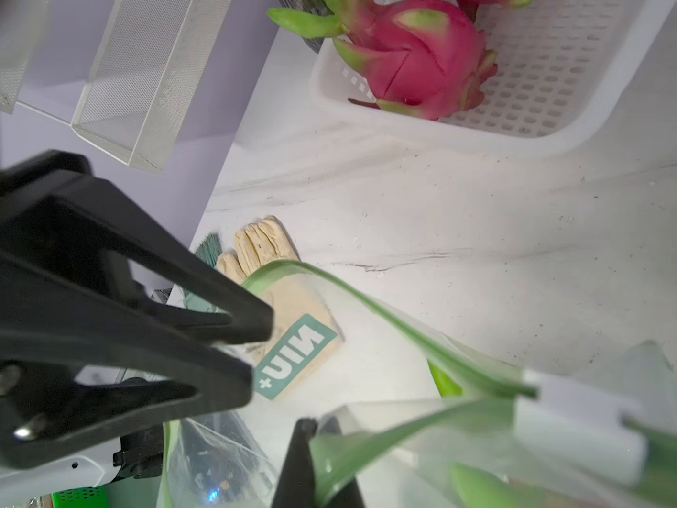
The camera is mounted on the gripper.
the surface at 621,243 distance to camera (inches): 11
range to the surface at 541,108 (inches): 12
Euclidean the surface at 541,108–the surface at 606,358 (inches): 8
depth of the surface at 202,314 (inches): 5
